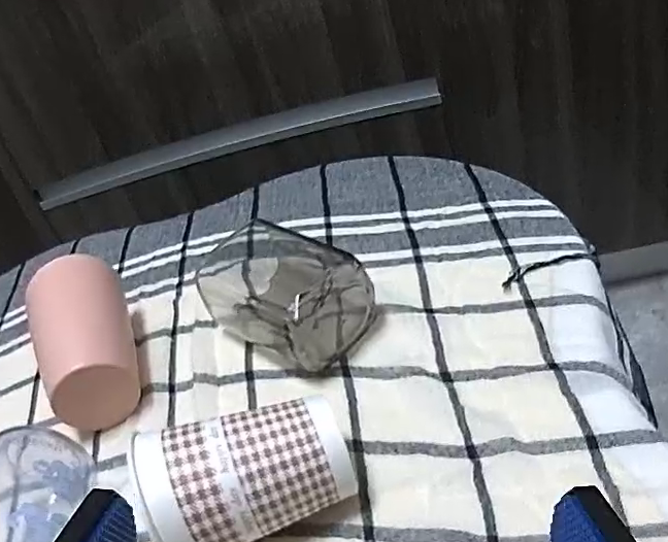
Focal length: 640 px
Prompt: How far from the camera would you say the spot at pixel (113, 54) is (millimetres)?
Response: I'd estimate 743 mm.

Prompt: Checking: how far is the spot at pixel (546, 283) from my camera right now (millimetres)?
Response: Depth: 374 mm.

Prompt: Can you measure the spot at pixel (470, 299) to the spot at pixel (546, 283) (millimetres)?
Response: The distance is about 48 mm.

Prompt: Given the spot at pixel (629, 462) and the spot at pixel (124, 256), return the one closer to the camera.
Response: The spot at pixel (629, 462) is closest.

